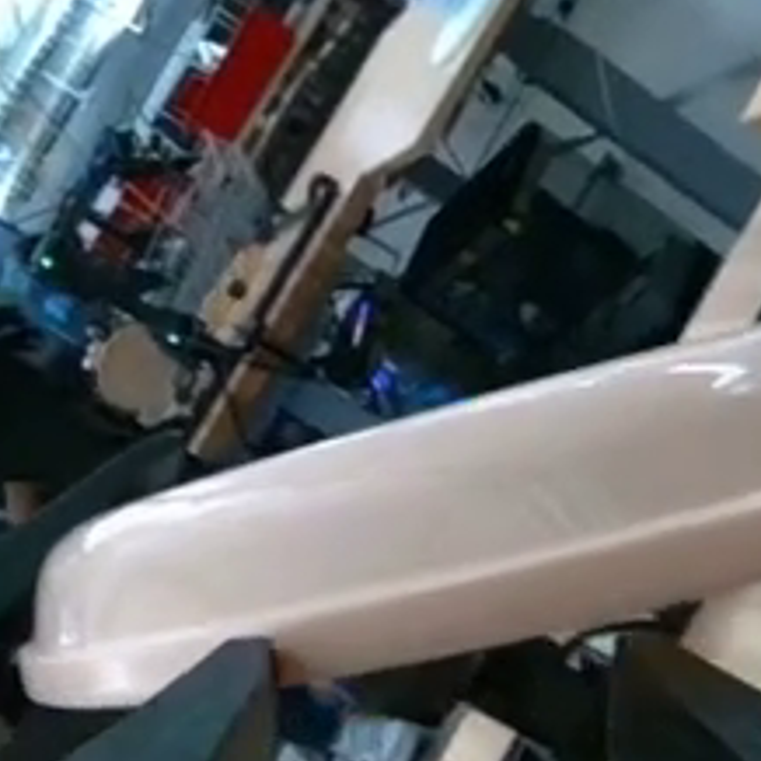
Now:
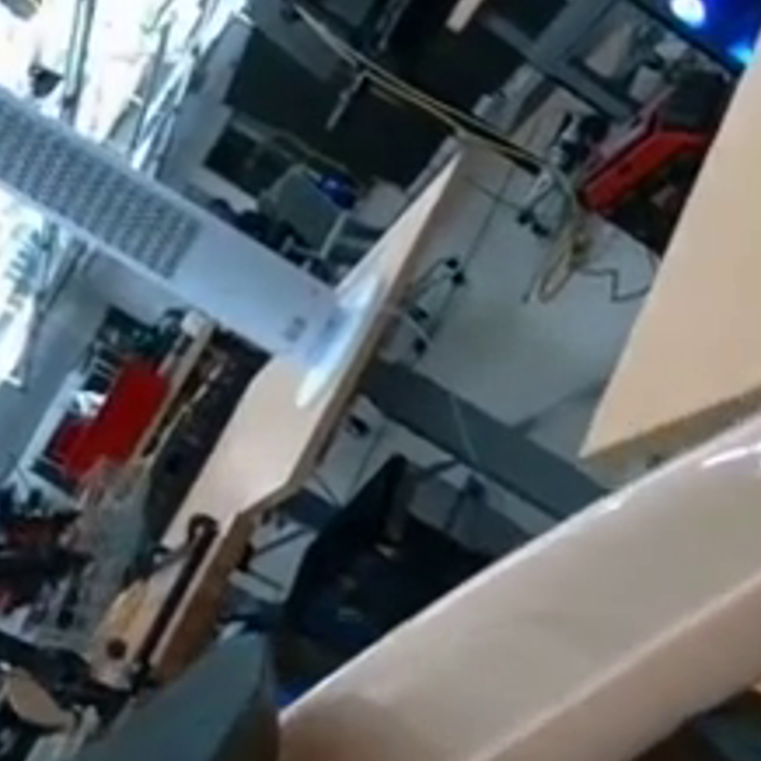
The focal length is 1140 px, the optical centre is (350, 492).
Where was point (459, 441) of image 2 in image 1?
[602, 112]
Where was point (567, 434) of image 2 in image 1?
[719, 111]
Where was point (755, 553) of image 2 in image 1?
moved
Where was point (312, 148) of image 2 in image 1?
out of view
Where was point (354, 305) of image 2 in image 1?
out of view
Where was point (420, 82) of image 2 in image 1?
out of view
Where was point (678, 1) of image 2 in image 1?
out of view
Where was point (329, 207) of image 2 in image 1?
out of view
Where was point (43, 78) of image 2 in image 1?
out of view
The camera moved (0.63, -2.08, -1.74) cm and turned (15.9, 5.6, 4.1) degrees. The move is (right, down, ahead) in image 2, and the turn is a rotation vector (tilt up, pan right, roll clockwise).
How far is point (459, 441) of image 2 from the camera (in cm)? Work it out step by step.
Same point in image 1: (602, 112)
Lens distortion: small
Without the rotation = (602, 112) rotated by (-15.9, -5.6, -4.1) degrees = (462, 433)
Parallax in y = 433 - 441 = -8 px, too small to triangulate
Depth ≈ 278.6 cm
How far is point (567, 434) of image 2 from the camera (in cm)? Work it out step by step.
Same point in image 1: (719, 111)
Lens distortion: small
Without the rotation = (719, 111) rotated by (-15.9, -5.6, -4.1) degrees = (568, 426)
Parallax in y = 426 - 434 = -8 px, too small to triangulate
Depth ≈ 333.8 cm
